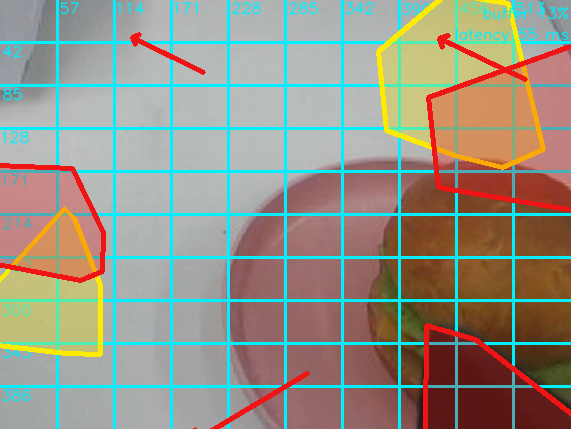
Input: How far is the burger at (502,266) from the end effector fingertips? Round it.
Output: 22 cm.
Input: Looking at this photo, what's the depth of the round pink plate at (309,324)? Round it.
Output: 41 cm.
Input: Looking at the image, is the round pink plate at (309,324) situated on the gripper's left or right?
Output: Right.
